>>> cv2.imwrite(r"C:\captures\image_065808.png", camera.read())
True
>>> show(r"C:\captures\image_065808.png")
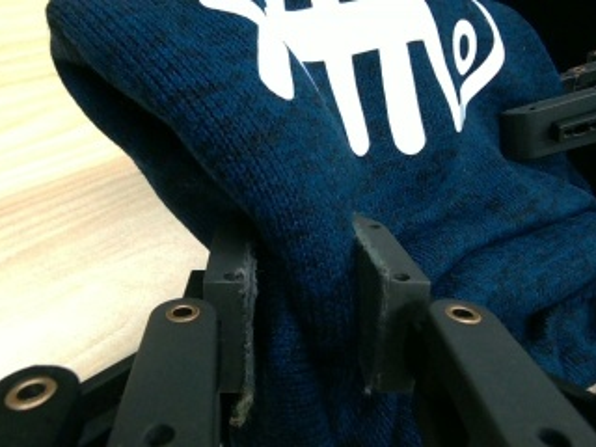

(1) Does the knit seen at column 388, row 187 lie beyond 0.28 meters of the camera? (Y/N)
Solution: N
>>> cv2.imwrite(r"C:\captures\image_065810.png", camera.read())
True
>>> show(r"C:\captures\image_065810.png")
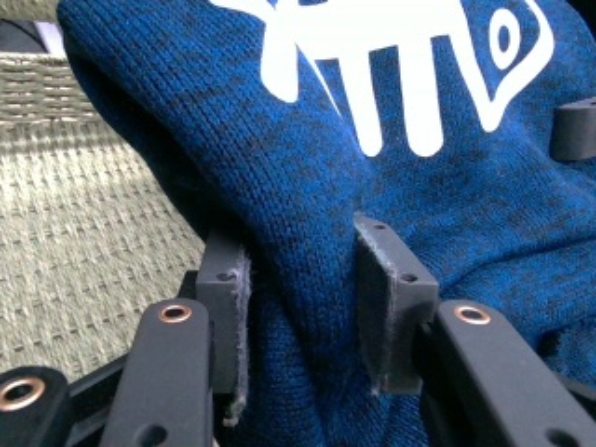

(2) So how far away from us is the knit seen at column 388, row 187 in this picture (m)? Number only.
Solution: 0.127
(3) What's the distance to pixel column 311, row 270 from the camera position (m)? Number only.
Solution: 0.085
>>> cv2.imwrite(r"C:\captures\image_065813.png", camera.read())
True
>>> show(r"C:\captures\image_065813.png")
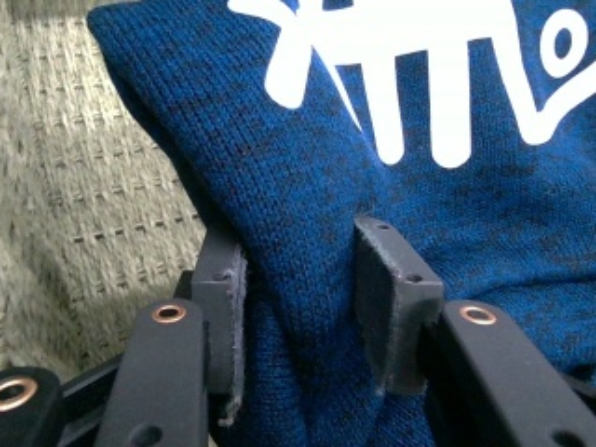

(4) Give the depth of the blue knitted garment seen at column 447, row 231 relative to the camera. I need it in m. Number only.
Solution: 0.135
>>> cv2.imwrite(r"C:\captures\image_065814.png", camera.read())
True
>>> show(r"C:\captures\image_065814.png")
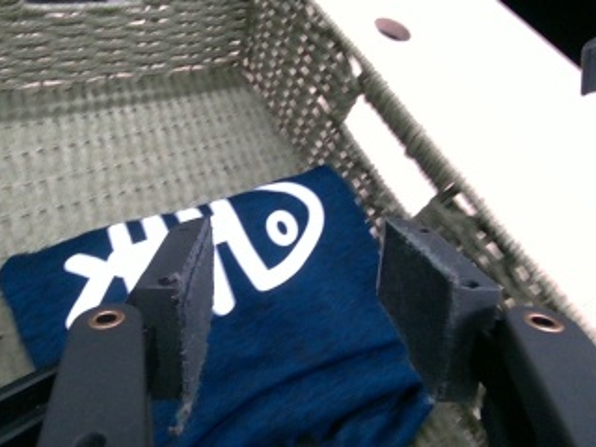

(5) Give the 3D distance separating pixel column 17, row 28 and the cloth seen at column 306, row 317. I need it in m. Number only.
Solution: 0.276
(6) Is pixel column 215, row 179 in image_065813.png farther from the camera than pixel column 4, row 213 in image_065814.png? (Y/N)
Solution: N
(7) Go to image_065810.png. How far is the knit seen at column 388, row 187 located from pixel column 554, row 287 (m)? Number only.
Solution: 0.063
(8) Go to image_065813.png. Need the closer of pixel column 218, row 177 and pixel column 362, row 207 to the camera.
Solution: pixel column 218, row 177
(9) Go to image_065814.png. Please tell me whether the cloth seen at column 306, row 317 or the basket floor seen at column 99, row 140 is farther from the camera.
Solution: basket floor
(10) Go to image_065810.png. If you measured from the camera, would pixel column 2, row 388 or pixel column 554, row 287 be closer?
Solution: pixel column 2, row 388
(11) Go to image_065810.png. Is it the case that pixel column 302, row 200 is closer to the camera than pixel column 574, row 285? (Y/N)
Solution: Y
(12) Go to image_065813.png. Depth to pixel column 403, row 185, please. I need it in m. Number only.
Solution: 0.129
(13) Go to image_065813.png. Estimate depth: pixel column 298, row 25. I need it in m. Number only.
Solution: 0.095
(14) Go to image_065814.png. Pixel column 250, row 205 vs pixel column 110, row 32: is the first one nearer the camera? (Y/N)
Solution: Y
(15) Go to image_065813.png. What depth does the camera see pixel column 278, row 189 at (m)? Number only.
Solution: 0.084
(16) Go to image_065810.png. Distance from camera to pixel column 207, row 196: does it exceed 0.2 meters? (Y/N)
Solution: N
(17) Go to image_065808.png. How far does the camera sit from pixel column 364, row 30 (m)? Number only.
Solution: 0.119
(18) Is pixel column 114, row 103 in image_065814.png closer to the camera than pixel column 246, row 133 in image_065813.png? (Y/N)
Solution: N
